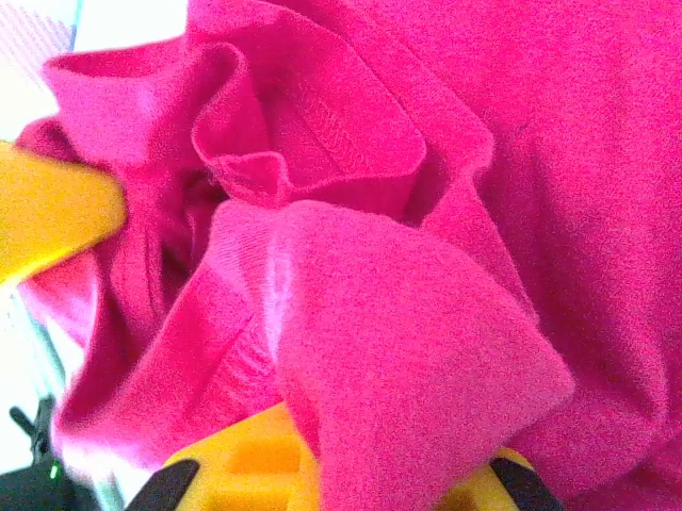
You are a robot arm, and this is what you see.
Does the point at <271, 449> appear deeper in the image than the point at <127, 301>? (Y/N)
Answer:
N
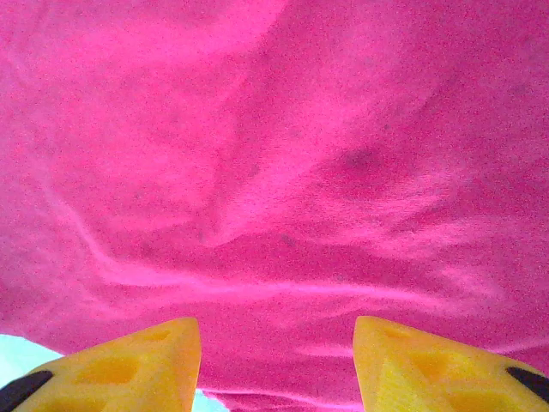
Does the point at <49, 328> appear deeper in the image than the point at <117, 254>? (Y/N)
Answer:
Y
